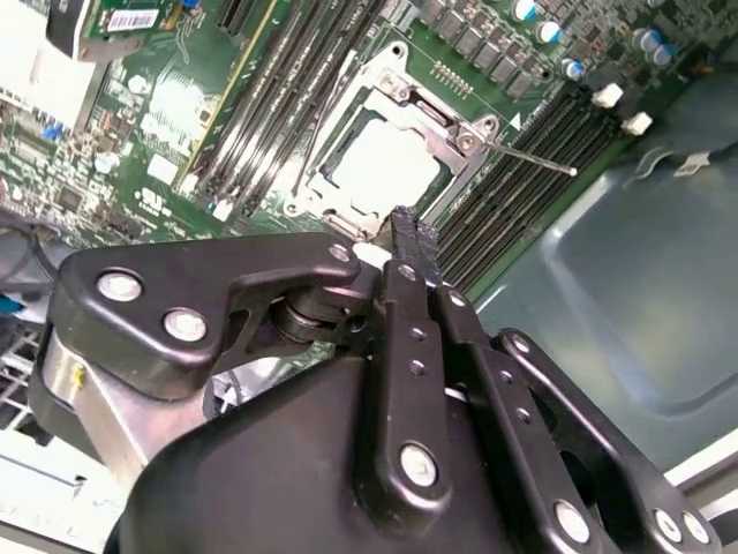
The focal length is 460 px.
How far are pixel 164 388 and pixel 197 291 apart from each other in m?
0.02

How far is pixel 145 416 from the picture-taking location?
67 mm

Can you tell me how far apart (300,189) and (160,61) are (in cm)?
8.7

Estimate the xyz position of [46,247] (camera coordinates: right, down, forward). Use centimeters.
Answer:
(-19.0, -1.6, 26.8)

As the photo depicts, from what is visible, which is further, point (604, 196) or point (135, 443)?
point (604, 196)

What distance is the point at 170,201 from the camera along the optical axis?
0.809ft

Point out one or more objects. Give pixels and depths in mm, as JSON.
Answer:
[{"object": "thin metal lever", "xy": [531, 159], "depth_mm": 224}, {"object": "cpu", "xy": [381, 162], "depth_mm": 225}]

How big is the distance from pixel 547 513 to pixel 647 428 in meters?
0.10

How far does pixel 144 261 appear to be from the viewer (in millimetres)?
78

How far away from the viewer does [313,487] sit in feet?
0.20

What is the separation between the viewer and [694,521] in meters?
0.08

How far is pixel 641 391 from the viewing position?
15.4cm

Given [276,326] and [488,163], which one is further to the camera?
[488,163]

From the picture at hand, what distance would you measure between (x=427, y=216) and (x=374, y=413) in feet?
0.60

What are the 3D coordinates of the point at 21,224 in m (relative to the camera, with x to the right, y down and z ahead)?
(-0.192, -0.028, 0.251)

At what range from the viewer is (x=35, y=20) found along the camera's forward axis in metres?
0.20

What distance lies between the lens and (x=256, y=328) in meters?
0.10

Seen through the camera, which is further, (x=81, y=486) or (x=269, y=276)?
(x=81, y=486)
